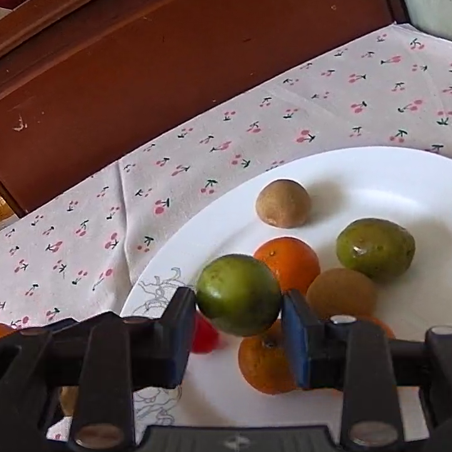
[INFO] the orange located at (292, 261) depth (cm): 20.3
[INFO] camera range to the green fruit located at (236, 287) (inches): 5.3
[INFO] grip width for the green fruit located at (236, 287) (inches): 1.1
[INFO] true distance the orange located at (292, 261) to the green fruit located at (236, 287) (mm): 71
